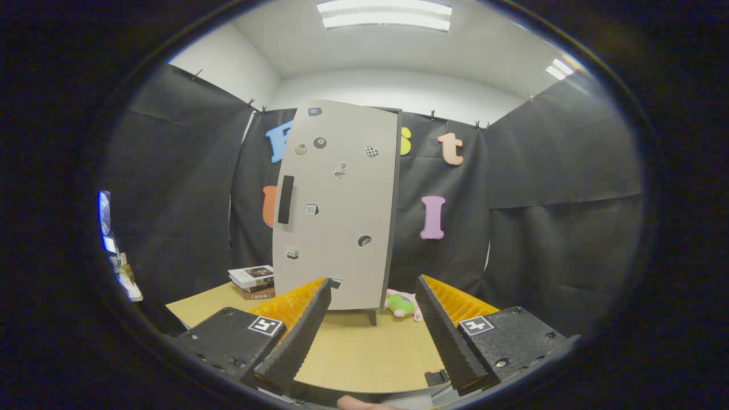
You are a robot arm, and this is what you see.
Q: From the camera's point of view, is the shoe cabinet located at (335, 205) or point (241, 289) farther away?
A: Probably point (241, 289).
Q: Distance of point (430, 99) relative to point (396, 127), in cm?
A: Best guess: 106.7 cm.
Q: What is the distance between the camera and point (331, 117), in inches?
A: About 20.0 in.
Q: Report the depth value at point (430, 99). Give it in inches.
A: About 49.2 in from the camera.
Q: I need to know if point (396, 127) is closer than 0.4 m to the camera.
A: Nope.
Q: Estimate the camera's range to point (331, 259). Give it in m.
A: It's about 0.487 m away.
